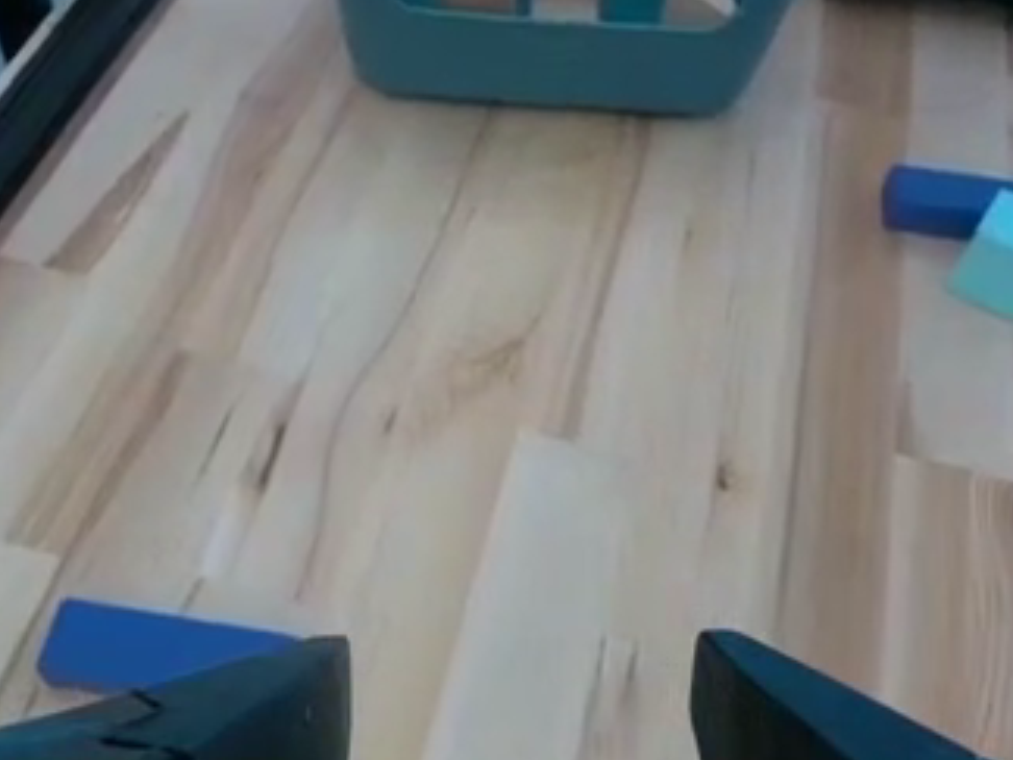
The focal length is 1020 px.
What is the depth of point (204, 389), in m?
0.369
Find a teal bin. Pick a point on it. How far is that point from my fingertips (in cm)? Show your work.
Where the fingertips would meet: at (519, 681), depth: about 11.0 cm
Teal bin: at (620, 60), depth: about 42.2 cm
Forward = object depth - fingertip depth = 42.2 - 11.0 = 31.2 cm
Right of the fingertips: about 7.1 cm
Down from the fingertips: about -20.4 cm
Distance = sqrt(forward^2 + right^2 + down^2) = sqrt(31.2^2 + 7.1^2 + (-20.4)^2) = 37.9 cm
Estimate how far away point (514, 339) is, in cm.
38.4
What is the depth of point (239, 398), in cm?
36.8
